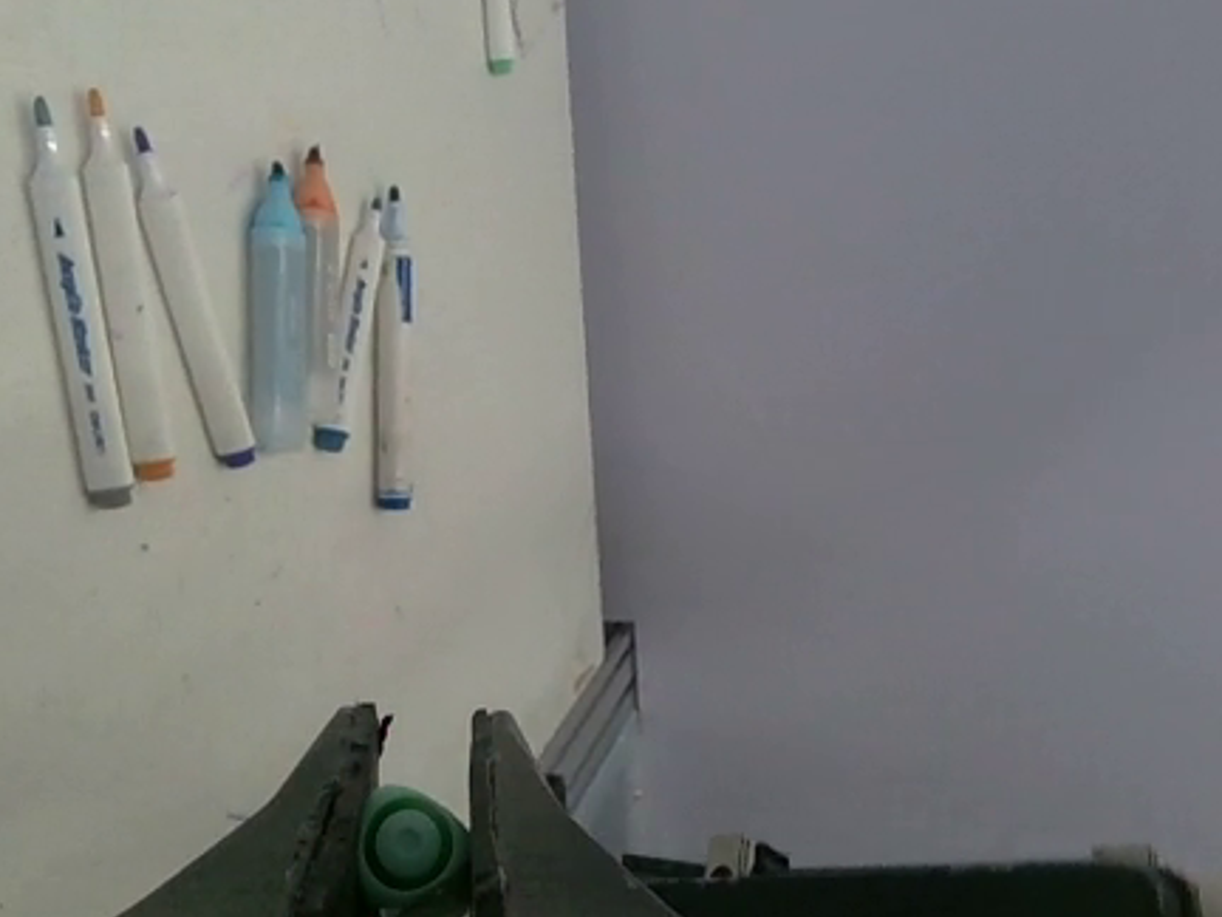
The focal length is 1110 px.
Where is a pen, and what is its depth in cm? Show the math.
Position in the image: (63, 244)
Edge pixels: (36, 100), (113, 503)
Size in the image = sqrt((113 - 36)**2 + (503 - 100)**2) = 410 px
Real size ~ 10.9 cm
Depth = focal length * real size / size in the image = 1110 * 10.9 / 410 = 29.5 cm
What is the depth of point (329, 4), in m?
0.43
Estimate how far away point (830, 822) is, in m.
0.86
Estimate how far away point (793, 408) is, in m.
0.77
